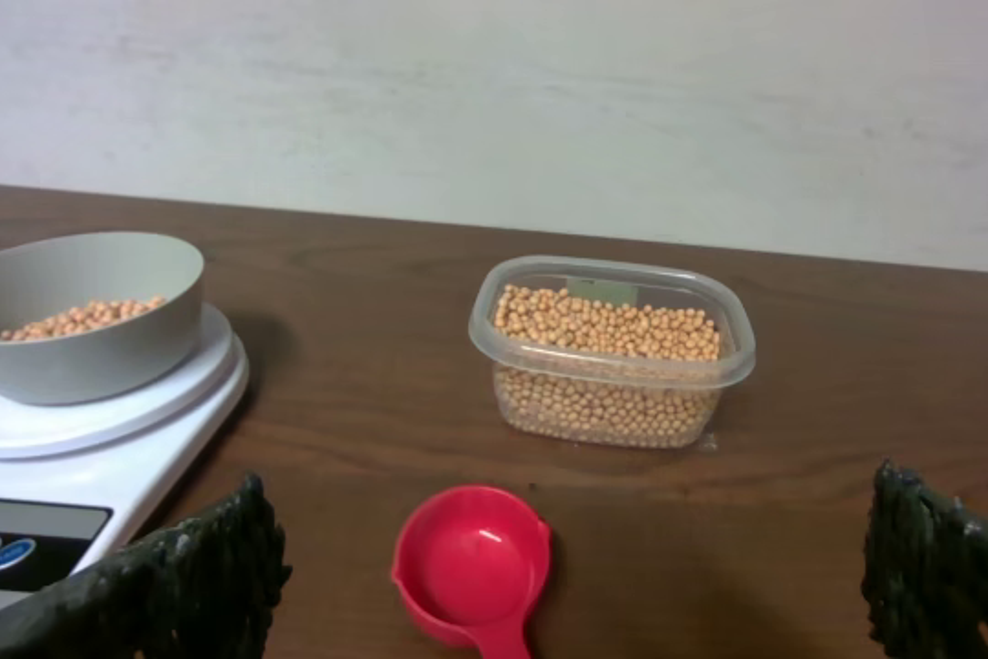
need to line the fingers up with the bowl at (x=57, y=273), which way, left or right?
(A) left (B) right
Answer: (A) left
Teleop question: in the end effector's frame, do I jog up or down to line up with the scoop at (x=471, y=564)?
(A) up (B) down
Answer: (B) down
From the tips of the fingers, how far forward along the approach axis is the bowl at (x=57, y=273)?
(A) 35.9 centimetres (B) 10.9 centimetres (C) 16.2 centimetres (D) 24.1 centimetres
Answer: (D) 24.1 centimetres
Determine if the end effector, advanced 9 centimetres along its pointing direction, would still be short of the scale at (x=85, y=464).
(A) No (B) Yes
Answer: (B) Yes
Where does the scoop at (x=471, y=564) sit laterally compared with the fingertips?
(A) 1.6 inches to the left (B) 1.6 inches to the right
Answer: (A) 1.6 inches to the left
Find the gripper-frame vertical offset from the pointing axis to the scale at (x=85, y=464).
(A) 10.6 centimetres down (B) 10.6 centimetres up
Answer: (A) 10.6 centimetres down
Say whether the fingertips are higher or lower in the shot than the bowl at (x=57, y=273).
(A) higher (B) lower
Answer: (B) lower
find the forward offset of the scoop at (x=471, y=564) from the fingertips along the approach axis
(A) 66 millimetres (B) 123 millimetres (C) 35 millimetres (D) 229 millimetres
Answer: (B) 123 millimetres
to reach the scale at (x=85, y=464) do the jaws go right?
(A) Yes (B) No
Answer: (B) No
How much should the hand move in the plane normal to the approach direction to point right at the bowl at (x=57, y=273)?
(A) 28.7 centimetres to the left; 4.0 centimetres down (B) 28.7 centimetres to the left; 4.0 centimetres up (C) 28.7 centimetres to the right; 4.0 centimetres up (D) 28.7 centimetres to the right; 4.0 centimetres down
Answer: (A) 28.7 centimetres to the left; 4.0 centimetres down
